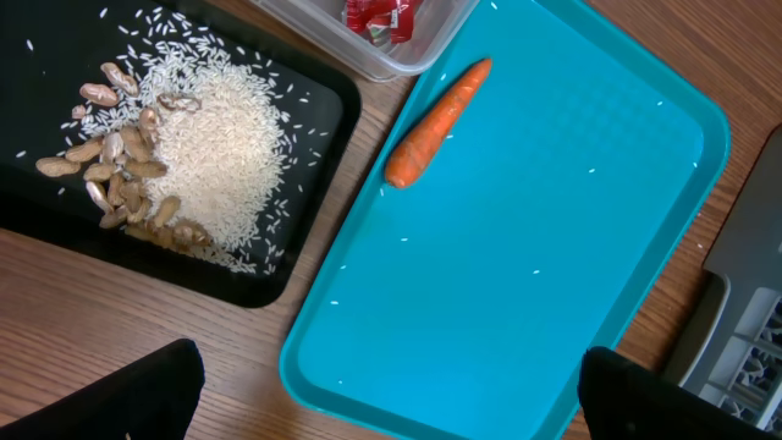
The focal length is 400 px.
(1) my fingertips and the black tray at <77, 38>: how far apart in millimeters? Leave out the unit.
Solution: 320
(2) What's the z-distance of the teal tray at <493, 267> from the camera in millimeters? Leave out the unit.
Solution: 366
(3) does the gripper need to shift left to line up with the carrot at <413, 153>
Yes or no?
Solution: No
(4) Left or right of the gripper: the teal tray at <493, 267>?
Solution: right
(5) Does the TCP fall short of the carrot at <413, 153> after 500 mm along its heading? Yes or no?
Solution: No
